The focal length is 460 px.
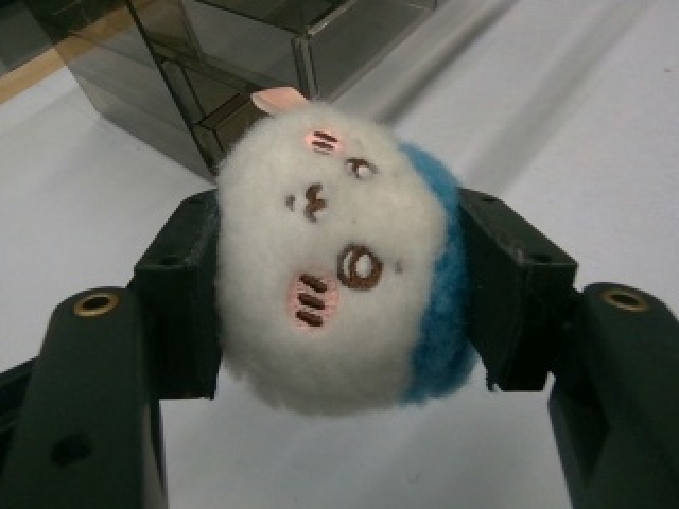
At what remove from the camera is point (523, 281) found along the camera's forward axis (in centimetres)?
7.9

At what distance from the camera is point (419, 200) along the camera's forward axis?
0.312 ft

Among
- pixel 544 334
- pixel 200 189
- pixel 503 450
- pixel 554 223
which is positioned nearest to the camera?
pixel 544 334

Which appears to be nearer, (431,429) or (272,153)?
(272,153)

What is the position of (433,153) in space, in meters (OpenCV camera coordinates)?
(0.046, -0.049, 0.227)

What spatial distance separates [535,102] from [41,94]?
0.34 metres

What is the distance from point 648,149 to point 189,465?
229 millimetres

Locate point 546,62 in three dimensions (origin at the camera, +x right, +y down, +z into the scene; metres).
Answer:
(0.114, -0.106, 0.259)

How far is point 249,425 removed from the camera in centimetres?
16.0

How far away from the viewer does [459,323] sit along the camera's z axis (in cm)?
9.6

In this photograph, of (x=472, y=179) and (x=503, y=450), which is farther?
(x=472, y=179)

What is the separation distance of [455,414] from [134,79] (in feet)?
0.66

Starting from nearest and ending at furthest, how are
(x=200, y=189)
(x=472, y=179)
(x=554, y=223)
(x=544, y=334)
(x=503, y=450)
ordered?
1. (x=544, y=334)
2. (x=503, y=450)
3. (x=554, y=223)
4. (x=472, y=179)
5. (x=200, y=189)

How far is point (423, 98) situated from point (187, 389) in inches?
8.59

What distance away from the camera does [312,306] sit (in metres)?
0.09

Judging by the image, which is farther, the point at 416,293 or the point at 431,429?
the point at 431,429

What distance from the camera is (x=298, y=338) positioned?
0.291ft

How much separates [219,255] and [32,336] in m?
0.16

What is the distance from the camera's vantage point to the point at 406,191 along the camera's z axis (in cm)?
9.5

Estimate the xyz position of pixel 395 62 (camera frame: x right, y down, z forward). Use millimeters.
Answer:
(34, -116, 280)

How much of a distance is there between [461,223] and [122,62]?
7.38 inches

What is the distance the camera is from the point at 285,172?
9.4cm

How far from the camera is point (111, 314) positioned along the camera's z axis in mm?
70
